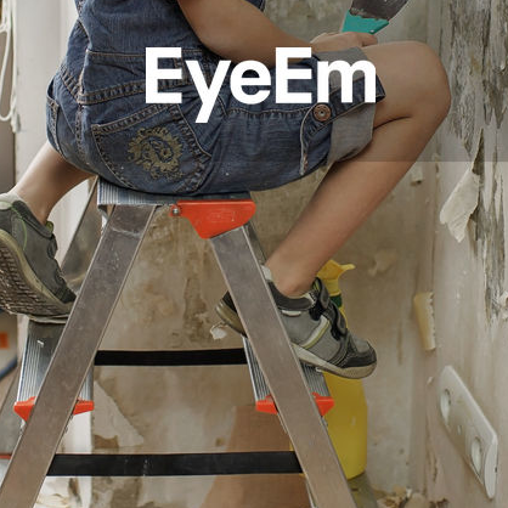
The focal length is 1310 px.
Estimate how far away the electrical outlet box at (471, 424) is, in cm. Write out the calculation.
Edge pixels: (448, 366), (492, 498)
Real size ~ 16.9 cm
Size in the image = sqrt((492 - 448)**2 + (498 - 366)**2) = 139 px
Distance from the camera = focal length * real size / size in the image = 1310 * 16.9 / 139 = 159.3 cm
